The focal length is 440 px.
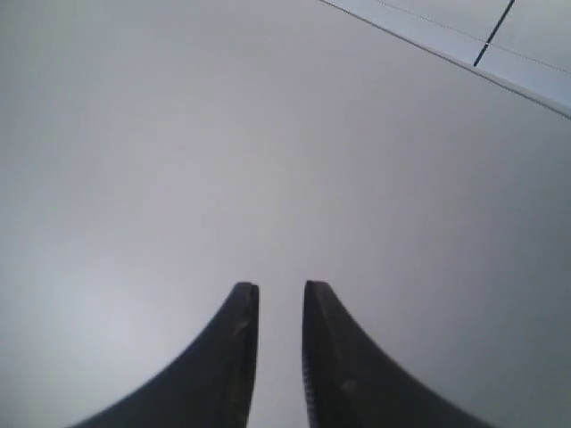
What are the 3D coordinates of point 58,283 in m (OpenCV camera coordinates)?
(-0.608, 0.236, 1.194)

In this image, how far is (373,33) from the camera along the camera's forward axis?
971mm

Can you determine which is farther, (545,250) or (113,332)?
(113,332)

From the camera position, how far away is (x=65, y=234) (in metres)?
1.193

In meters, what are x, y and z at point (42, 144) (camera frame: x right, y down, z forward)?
(-0.669, -0.140, 1.227)

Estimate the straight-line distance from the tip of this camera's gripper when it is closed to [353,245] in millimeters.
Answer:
856

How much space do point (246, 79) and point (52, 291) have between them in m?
0.772

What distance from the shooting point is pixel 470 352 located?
86.6 cm

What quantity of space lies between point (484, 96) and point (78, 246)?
3.450 feet

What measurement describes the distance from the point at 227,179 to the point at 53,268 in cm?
55.9

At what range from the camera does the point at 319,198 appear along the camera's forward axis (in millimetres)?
988

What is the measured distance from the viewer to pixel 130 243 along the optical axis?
1.132 metres

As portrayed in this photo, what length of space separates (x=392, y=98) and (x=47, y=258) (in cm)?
98.6

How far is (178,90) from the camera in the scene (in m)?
1.114

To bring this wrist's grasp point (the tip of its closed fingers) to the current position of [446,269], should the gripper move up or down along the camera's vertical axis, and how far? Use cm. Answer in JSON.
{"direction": "down", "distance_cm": 11.9}

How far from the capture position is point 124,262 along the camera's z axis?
1.134 m

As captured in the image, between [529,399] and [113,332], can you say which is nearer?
[529,399]

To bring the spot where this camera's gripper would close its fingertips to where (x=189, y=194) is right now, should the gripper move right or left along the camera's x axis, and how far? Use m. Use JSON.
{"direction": "left", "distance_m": 0.234}

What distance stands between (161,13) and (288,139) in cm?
47.9

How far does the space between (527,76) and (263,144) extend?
0.562 metres

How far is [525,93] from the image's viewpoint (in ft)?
2.858

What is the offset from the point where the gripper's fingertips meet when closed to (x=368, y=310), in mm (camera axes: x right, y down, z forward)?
(178, 213, 816)

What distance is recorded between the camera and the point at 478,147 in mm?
892

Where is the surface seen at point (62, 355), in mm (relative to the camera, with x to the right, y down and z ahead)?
(-586, 424, 1176)
